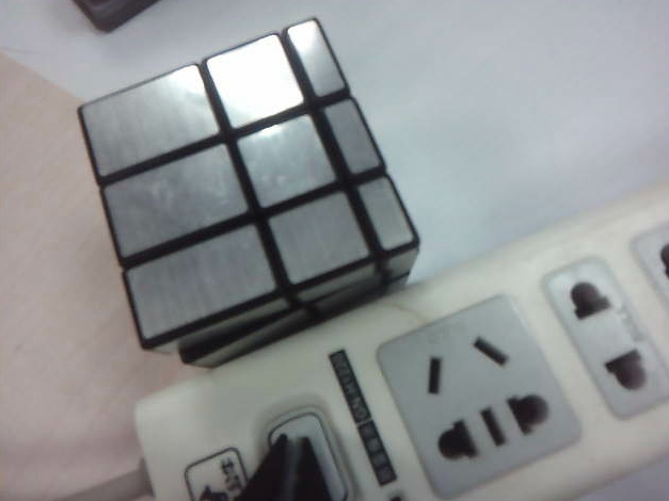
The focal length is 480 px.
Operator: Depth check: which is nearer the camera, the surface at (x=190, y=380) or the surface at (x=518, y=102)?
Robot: surface at (x=190, y=380)
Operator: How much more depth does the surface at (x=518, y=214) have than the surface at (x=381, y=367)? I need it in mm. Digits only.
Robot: 44
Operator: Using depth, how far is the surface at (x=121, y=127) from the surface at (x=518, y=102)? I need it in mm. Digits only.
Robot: 124
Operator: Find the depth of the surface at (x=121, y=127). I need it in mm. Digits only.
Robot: 104
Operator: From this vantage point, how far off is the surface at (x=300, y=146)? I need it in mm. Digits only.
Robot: 100
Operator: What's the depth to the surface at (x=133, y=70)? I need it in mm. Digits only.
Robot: 176
